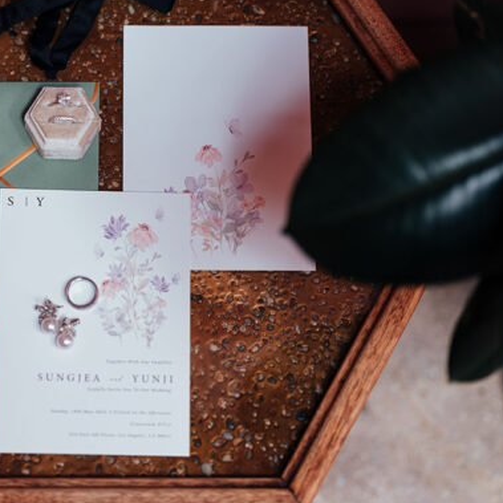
Q: How far into the scene is the wedding invitation card near (x=92, y=323), counting from the camera?
A: approximately 72.2 cm
